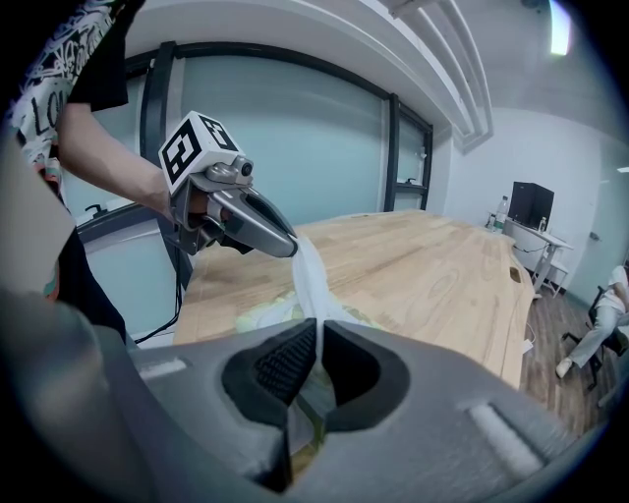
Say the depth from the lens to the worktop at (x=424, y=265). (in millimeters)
305 mm

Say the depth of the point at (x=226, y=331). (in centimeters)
16.4 cm

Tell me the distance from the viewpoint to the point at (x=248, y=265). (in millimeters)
315 mm

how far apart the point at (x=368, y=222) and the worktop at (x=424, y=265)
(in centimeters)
38.5 cm

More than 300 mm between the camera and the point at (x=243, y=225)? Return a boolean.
false

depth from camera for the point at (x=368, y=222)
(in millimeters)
656 mm

